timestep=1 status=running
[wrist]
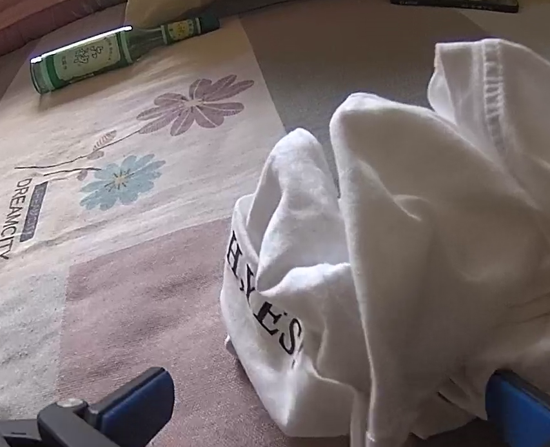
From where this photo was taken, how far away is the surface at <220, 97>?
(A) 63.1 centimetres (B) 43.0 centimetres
(B)
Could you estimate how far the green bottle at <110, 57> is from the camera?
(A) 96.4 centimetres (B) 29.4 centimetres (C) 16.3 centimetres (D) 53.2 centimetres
(D)
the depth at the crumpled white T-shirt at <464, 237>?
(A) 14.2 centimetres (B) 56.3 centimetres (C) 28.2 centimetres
(A)
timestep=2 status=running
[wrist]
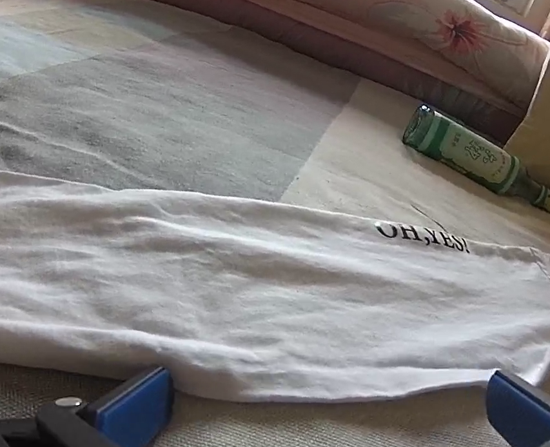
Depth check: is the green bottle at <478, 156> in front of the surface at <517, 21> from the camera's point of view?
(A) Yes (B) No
(A)
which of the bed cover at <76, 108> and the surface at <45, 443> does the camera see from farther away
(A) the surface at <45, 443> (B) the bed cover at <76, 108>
(B)
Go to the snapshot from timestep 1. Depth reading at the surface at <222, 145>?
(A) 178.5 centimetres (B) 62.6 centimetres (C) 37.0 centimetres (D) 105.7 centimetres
(C)
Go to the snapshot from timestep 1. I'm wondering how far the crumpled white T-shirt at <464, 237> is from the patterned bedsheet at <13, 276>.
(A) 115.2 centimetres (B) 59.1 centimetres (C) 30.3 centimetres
(C)
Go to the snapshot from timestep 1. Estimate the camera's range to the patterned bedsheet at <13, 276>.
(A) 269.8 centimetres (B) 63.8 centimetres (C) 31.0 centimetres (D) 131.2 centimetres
(C)
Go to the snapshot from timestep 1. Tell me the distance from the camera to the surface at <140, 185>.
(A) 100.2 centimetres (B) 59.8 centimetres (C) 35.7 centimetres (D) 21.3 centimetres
(C)
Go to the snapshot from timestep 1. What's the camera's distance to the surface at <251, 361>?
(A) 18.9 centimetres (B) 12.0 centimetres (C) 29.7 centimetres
(A)
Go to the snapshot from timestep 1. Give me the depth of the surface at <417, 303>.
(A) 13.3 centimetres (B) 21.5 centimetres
(A)
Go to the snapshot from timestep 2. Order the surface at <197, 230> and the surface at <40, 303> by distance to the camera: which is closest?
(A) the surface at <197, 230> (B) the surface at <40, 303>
(B)
